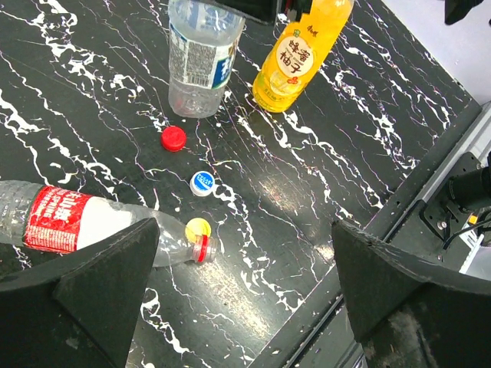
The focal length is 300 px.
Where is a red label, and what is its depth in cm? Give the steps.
Pixel: (55, 216)
Opposite edges: (48, 250), (64, 189)
Span in the image = √((64 - 48)² + (250 - 189)²) = 63 px
Actual span ≈ 6.0 cm
Distance = focal length × actual span / span in the image = 300 × 6.0 / 63 = 28.6 cm
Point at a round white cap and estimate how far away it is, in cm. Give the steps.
Pixel: (202, 184)
Opposite edges: (198, 196), (206, 172)
Span in the image = √((206 - 198)² + (196 - 172)²) = 25 px
Actual span ≈ 3.2 cm
Distance = focal length × actual span / span in the image = 300 × 3.2 / 25 = 38.4 cm
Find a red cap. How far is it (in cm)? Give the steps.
Pixel: (173, 138)
Opposite edges: (161, 138), (186, 138)
Span in the image = 186 - 161 = 25 px
Actual span ≈ 3.1 cm
Distance = focal length × actual span / span in the image = 300 × 3.1 / 25 = 37.2 cm
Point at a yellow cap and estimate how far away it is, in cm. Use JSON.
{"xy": [198, 226], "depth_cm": 36.8}
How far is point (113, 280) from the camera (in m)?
0.100
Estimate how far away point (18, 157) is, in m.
0.338
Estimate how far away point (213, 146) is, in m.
0.417
